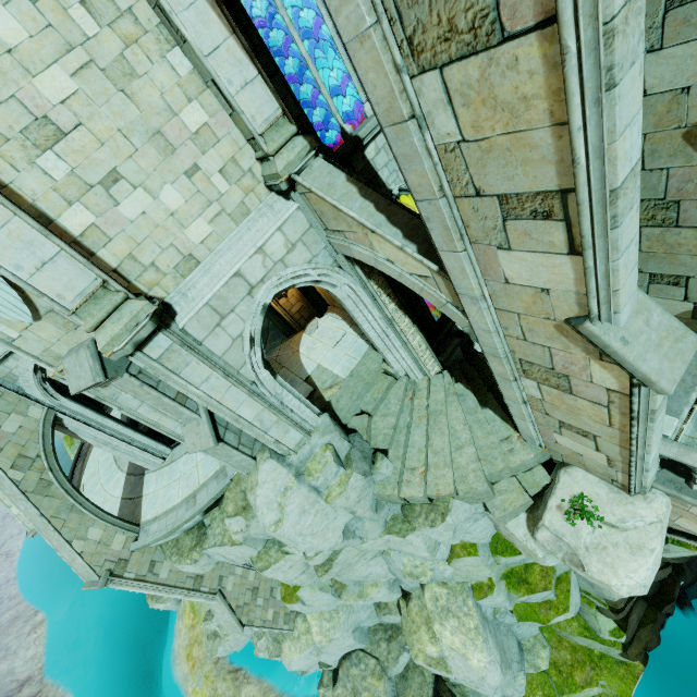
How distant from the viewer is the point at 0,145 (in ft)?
15.2

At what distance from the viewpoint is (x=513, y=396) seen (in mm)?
7539

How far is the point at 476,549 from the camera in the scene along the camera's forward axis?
11.6m

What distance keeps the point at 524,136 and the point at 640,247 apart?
265 inches

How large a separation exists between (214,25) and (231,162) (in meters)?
1.84

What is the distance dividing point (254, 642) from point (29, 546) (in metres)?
44.7

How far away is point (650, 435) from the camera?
570 centimetres

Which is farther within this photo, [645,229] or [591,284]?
[645,229]

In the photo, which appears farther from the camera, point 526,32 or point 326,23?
point 326,23

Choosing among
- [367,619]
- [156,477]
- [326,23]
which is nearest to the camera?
[326,23]

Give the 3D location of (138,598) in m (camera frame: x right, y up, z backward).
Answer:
(-20.58, -24.54, -34.22)

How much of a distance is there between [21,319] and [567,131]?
758 centimetres

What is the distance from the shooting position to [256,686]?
21.3 metres

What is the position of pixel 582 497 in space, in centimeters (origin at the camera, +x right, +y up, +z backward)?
(535, -340, -798)

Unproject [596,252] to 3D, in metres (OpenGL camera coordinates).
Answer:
(2.53, 0.98, -3.56)

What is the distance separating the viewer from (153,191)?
5.77 m

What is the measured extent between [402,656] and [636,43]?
65.6 feet

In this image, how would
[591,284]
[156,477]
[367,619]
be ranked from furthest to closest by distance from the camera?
[367,619] > [156,477] > [591,284]

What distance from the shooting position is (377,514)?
9734 millimetres

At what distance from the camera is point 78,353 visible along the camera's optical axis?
588 centimetres

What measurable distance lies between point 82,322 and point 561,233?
6506 millimetres

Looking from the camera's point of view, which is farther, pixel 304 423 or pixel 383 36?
pixel 304 423

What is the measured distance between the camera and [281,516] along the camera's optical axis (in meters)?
8.34
